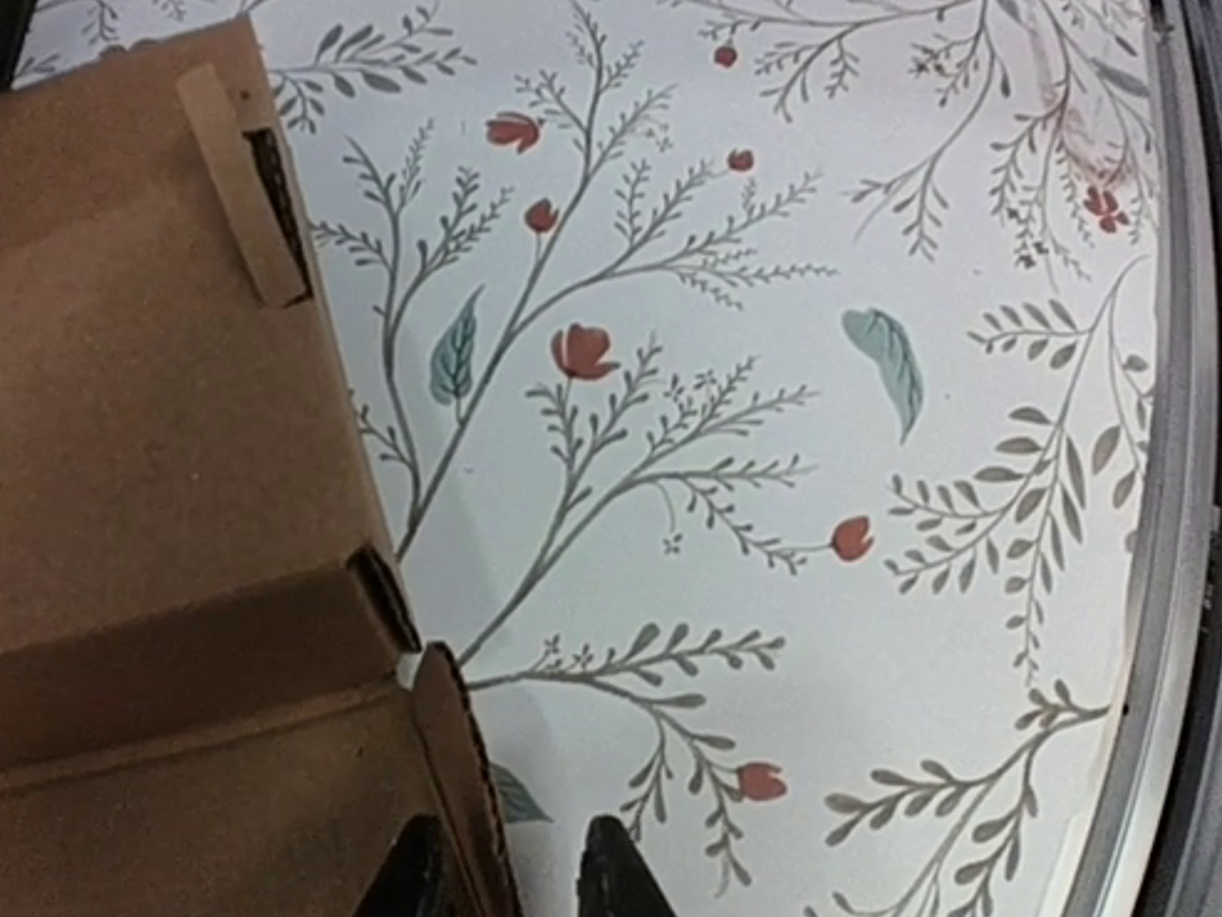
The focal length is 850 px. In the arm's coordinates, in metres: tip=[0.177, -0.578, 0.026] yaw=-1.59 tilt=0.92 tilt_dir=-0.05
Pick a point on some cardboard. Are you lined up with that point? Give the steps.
Cardboard: at (83, 757)
Going straight down, the gripper lands at: (511, 852)
Offset right in the image ≈ -0.064 m
Offset up in the image ≈ 0.010 m
Image right, in the arm's axes = (cos(yaw), sin(yaw)) = (cos(-1.59), sin(-1.59)) = (-0.019, -1.000)
Image up, in the arm's axes = (-sin(yaw), cos(yaw)) = (1.000, -0.019)
Move = offset right × image right + offset up × image up = -0.064 × (-0.019, -1.000) + 0.010 × (1.000, -0.019) = (0.011, 0.064) m
Target = tip + move = (0.177, -0.578) + (0.011, 0.064) = (0.188, -0.514) m
Length of the move = √(0.011² + 0.064²) = 0.065 m
Lined up (within 0.02 m)? 0.065 ≥ 0.02, so no
